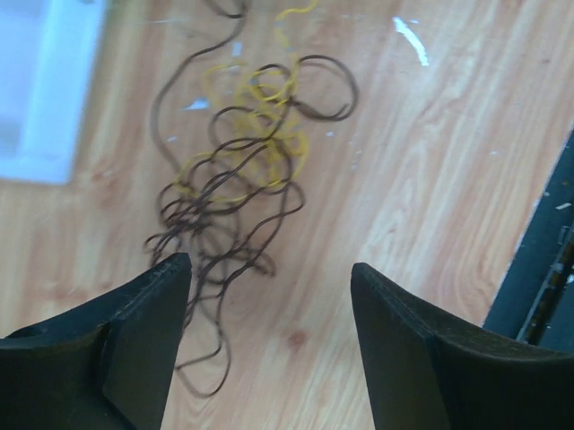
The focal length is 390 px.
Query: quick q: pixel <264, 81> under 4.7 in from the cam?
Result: No
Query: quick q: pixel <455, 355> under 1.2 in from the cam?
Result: No
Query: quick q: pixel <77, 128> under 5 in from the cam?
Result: No
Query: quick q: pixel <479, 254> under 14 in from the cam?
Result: Yes
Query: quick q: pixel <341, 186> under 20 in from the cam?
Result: Yes
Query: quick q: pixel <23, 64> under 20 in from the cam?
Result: Yes
